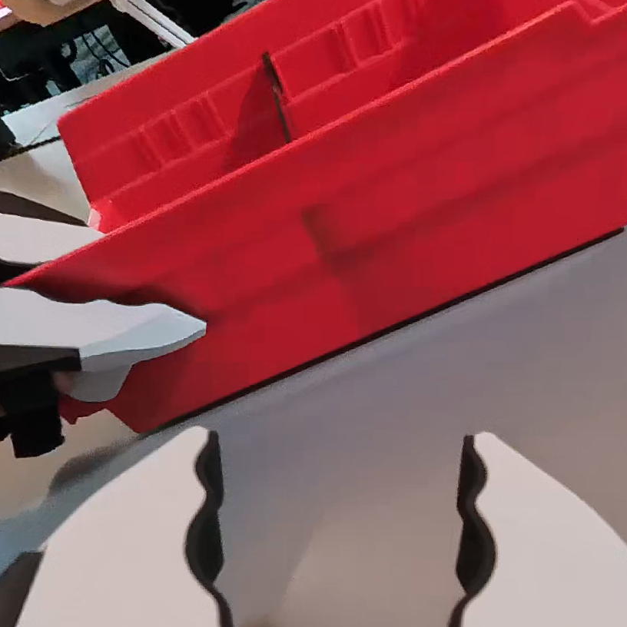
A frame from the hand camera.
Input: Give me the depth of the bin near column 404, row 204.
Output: around 10.6 inches
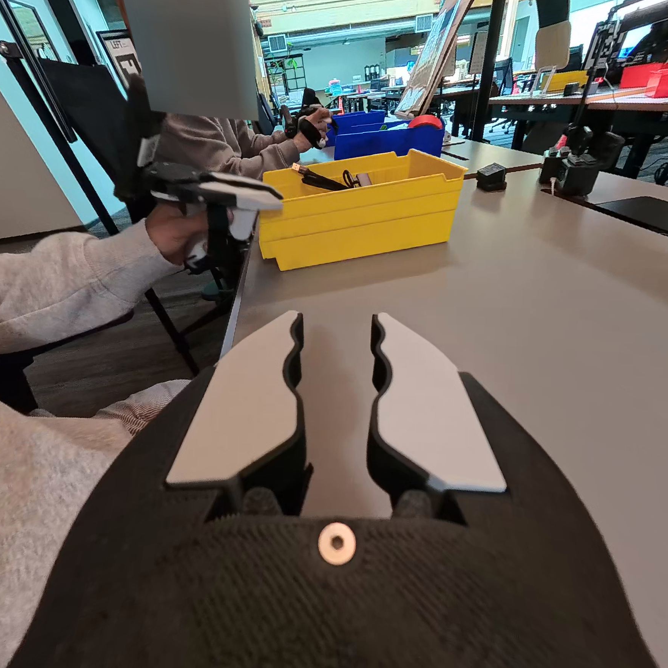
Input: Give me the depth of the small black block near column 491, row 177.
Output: around 24.7 inches
